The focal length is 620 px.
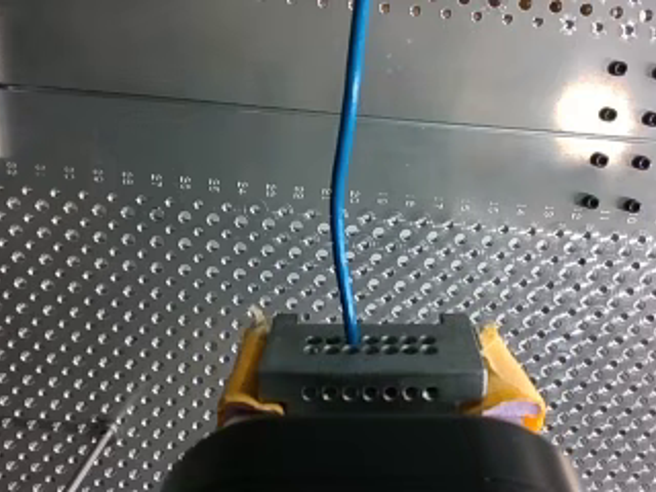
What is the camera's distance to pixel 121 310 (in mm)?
471

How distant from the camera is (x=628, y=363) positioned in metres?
0.466

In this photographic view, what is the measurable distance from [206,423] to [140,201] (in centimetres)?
18.3

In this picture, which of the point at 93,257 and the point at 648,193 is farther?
the point at 93,257

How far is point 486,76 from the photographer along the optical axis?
1.350 feet

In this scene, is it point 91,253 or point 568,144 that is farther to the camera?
point 91,253

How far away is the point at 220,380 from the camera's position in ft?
1.593

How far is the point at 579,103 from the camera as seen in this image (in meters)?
0.413

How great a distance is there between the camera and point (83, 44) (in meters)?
0.418

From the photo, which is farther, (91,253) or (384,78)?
(91,253)

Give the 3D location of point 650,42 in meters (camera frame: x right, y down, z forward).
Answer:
(0.212, -0.134, 0.401)

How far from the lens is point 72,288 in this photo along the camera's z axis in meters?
0.469

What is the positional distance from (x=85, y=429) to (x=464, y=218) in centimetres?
34.3

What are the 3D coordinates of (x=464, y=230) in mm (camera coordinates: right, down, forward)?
(99, -11, 442)

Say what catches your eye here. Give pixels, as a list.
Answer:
- dark grey connector [374,355]

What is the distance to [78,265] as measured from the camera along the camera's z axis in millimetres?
462

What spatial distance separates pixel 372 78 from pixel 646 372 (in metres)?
0.307

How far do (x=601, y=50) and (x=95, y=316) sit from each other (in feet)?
1.328
